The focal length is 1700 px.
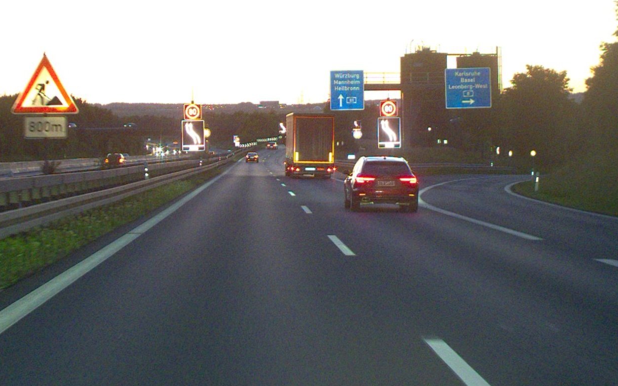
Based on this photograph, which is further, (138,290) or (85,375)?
(138,290)

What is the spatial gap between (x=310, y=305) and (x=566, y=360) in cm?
470

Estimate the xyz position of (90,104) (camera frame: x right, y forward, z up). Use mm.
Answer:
(-3853, 30007, 1562)

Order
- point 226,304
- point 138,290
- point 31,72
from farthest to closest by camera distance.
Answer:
1. point 31,72
2. point 138,290
3. point 226,304

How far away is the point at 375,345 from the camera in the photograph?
43.9 feet

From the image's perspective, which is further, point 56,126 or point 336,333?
point 56,126

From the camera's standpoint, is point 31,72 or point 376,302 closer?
point 376,302

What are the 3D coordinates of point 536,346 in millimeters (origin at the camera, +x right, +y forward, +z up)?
(1792, 13491, -1205)

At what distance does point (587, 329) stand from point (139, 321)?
12.9 ft

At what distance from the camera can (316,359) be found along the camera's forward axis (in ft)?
40.9

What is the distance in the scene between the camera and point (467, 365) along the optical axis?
12212mm

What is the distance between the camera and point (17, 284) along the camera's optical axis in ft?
62.9

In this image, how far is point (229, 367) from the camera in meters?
11.9

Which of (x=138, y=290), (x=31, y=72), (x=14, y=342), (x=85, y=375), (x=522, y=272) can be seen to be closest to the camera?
(x=85, y=375)

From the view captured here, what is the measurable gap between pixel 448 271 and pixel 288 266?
2155 millimetres

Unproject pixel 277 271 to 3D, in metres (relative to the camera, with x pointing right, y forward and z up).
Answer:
(-0.39, 21.44, -0.98)

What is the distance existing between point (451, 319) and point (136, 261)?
8.67 m

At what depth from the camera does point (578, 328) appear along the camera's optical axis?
14931 millimetres

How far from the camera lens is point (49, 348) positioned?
13.1 m

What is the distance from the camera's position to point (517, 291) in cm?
1899

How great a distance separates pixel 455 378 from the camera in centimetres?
1155

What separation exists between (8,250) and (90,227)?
8068 mm

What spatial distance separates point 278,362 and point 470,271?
9.94 metres
